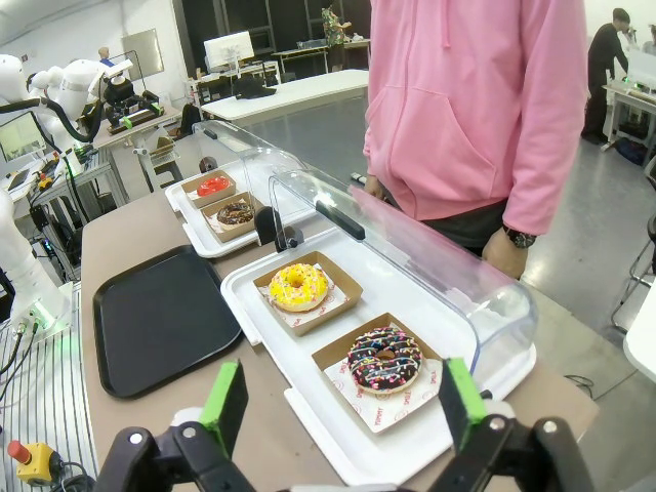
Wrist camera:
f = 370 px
Q1. At what distance from the camera does the spot at <494, 28> appear?
A1. 407 mm

Q2. At what distance from the camera does the spot at <131, 342> appear?
A2. 606 mm

Q3. At what distance from the camera does the spot at <206, 283> appear?
A3. 714 mm

Q4. At what distance from the camera does the spot at <253, 268> appear?
A4. 661 mm

Q5. At what distance from the camera does the spot at <270, 292> appear?
A5. 591 mm

Q6. At what distance from the camera does the spot at <436, 112> appear?
A6. 528 mm

Q7. From the spot at <270, 292>, how far is the spot at <206, 283>?
A7. 190 mm

